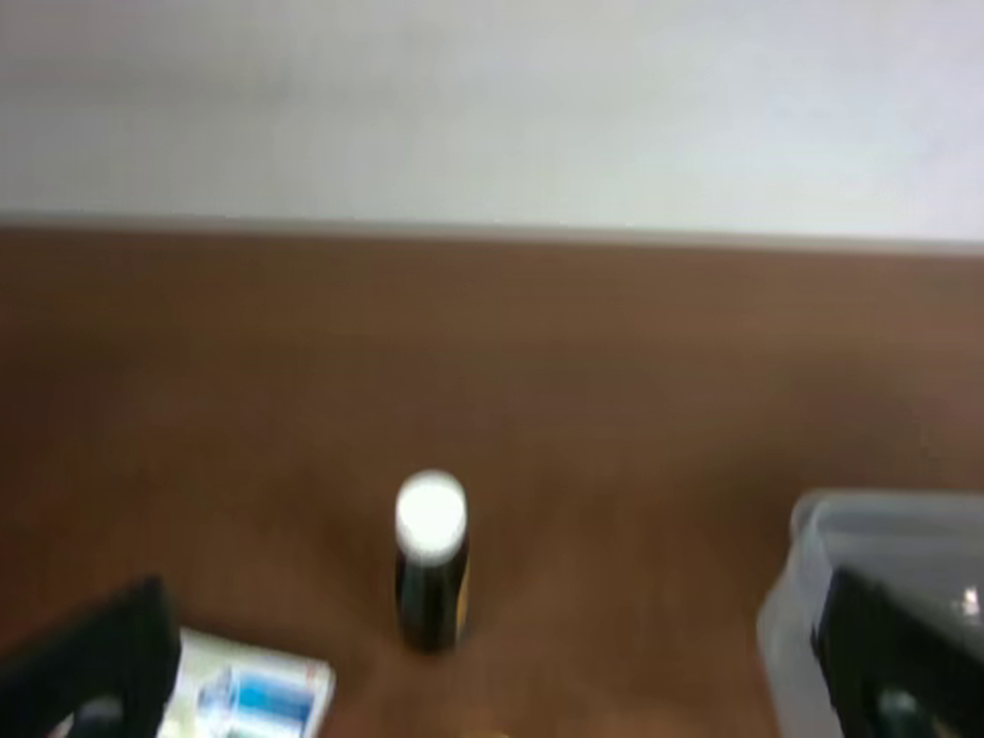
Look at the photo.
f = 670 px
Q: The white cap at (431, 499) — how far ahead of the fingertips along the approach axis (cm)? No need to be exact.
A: Roughly 16 cm.
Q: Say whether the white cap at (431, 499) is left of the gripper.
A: Yes.
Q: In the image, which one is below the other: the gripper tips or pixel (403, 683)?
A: Pixel (403, 683).
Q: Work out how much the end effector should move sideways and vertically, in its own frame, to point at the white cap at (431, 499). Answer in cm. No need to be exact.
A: Left by 3 cm, down by 10 cm.
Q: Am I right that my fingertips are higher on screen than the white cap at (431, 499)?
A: No.
